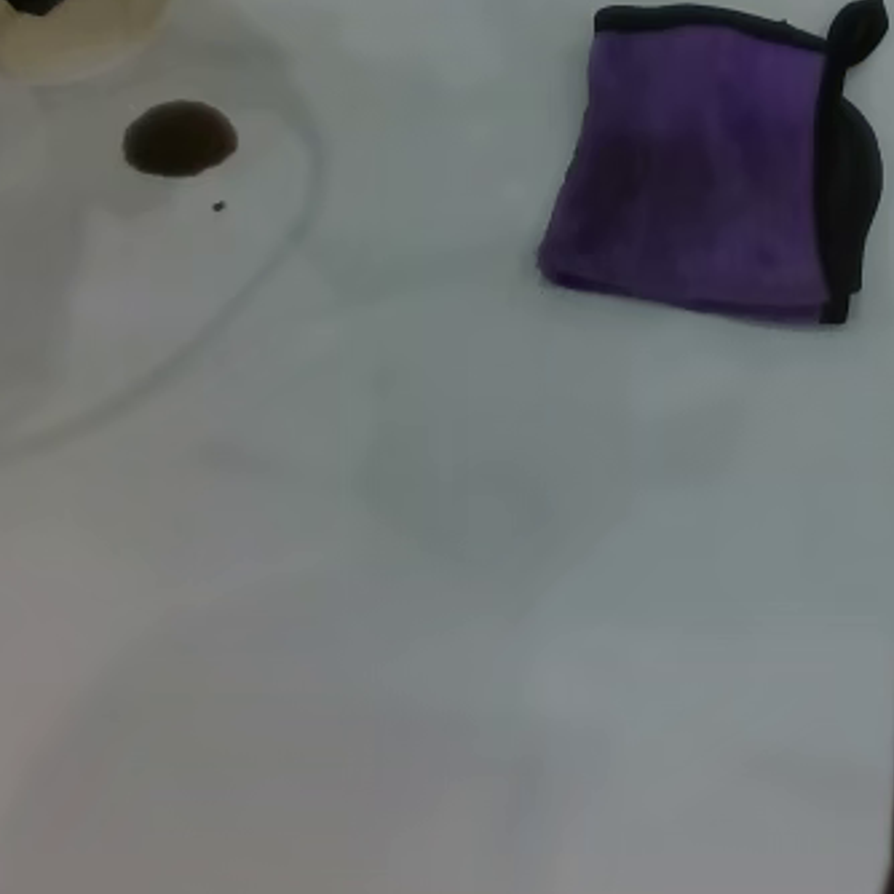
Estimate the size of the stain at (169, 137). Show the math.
Physical size ~ 4.0 cm
Edges: (124, 137), (236, 137)
Size in pixels = 236 - 124 = 112 px
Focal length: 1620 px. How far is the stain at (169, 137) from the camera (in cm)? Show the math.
Depth = focal length * physical size / size in pixels = 1620 * 4.0 / 112 = 57.9 cm
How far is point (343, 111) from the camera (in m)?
0.602
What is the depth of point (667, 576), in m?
0.504
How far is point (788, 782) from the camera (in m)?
0.470
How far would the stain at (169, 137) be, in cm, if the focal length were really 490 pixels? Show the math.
Depth = focal length * physical size / size in pixels = 490 * 4.0 / 112 = 17.5 cm
